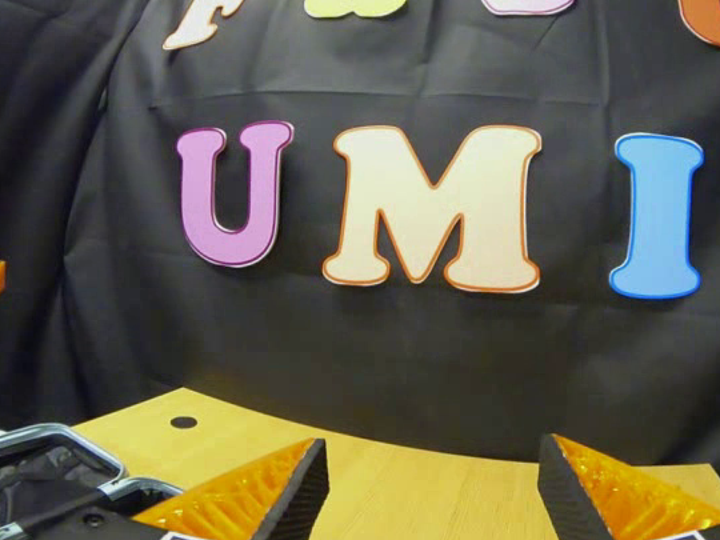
For pixel (200, 318) and the tabletop @ (412, 536), which is farther from the camera? Pixel (200, 318).
Quick sanity check: pixel (104, 179) more than 70cm out from the camera? Return a boolean. True
How far into the scene is pixel (188, 419), counting from the camera? Round it. Approximately 79cm.
Looking at this photo, what's the depth of pixel (158, 95)? Round it. Approximately 92cm.
